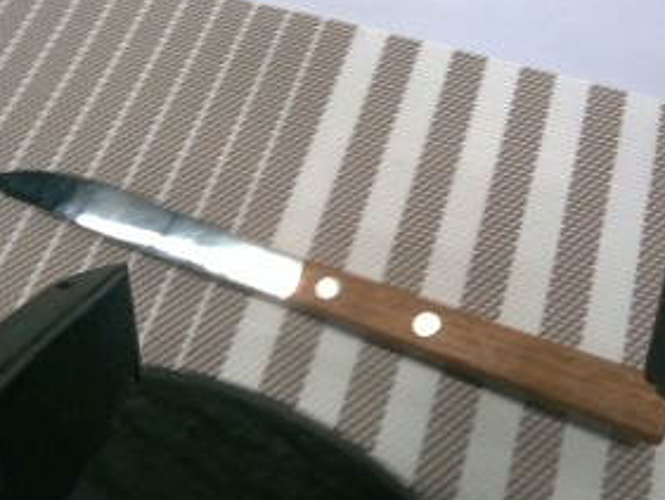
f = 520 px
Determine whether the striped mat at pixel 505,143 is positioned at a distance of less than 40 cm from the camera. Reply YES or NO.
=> YES.
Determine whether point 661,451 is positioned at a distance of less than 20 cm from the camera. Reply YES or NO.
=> YES.
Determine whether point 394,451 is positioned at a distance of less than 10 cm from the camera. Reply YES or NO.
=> NO.
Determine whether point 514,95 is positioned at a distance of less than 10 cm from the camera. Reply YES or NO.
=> NO.
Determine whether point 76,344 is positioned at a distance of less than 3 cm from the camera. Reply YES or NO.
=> NO.
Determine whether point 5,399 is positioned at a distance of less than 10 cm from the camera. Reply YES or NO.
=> YES.
